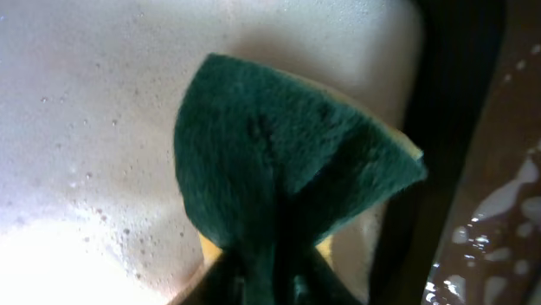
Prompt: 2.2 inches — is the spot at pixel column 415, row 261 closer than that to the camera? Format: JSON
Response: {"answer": false}

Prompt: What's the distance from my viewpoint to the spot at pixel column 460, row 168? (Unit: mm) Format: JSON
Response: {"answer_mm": 124}

